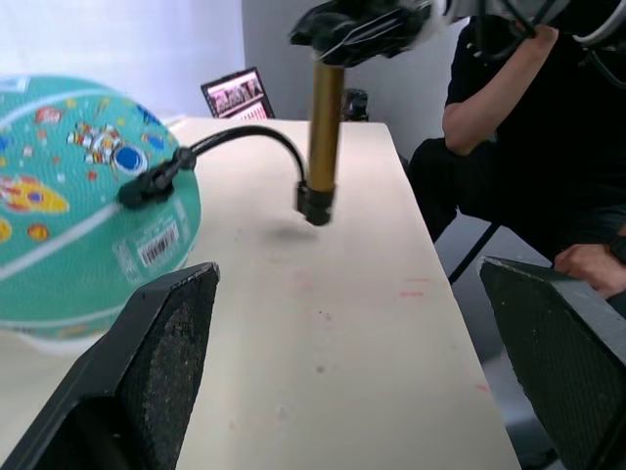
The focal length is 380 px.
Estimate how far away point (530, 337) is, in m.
0.079
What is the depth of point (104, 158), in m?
0.211
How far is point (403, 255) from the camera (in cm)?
37.3
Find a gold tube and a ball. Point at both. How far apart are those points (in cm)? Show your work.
Gold tube: pixel (329, 77), depth: about 26.6 cm
Ball: pixel (76, 252), depth: about 19.8 cm
Difference in the image plane: about 17.9 cm
Depth difference = 26.6 - 19.8 = 6.8 cm
Straight-line distance = sqrt(difference in the image plane^2 + depth difference^2) = sqrt(17.9^2 + 6.8^2) = 19.1 cm
